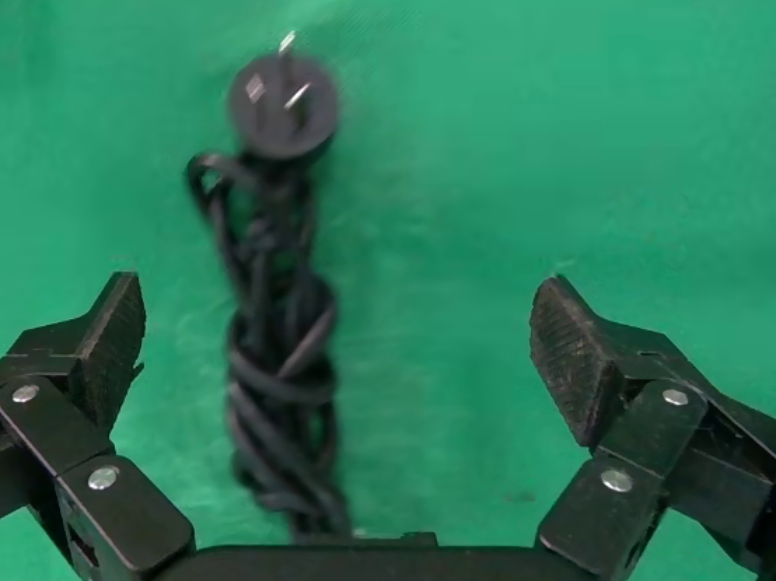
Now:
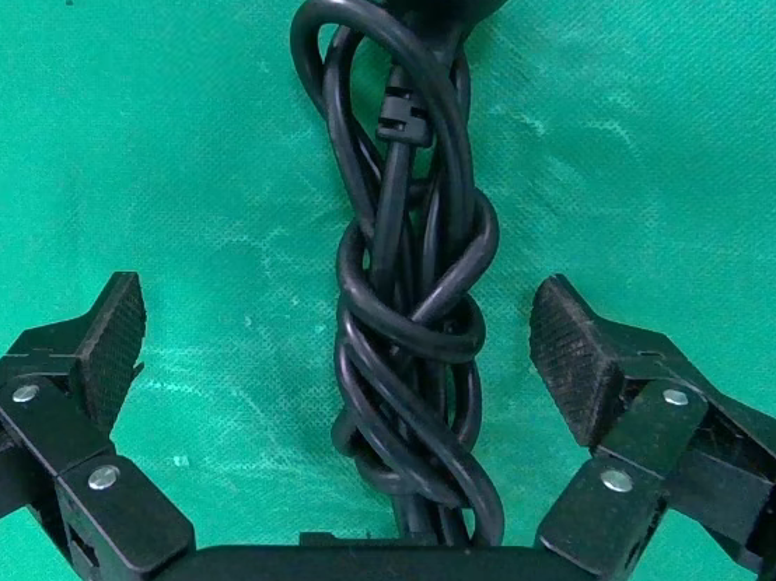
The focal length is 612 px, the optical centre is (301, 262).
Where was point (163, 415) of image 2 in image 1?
hidden
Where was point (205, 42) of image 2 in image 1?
[146, 185]
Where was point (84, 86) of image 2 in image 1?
[57, 216]
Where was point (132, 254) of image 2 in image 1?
hidden
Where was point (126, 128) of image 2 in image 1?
[88, 247]
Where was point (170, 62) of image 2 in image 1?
[121, 199]
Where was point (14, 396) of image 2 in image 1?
on the gripper
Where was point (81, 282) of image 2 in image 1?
hidden
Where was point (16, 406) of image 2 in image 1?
on the gripper
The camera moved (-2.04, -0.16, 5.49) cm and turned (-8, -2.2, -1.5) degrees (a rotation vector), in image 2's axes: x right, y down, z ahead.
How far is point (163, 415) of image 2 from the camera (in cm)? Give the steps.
In image 1: hidden, so can't triangulate
Estimated depth ≈ 17.9 cm
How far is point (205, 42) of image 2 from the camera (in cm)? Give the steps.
In image 1: (146, 185)
Lens distortion: small
Without the rotation = (146, 185) rotated by (8, 2.2, 1.5) degrees = (170, 93)
Parallax in y = 93 - 42 = 51 px
Pixels from centre = 93 - 262 = -169 px
Depth = (focal length · move down - pixels from centre · move ahead) / parallax = (612 · (-0.16) - (-169) · 5.49) / 51 = (-97.92 - (-927.81)) / 51 = 829.89 / 51 = 16.3 cm
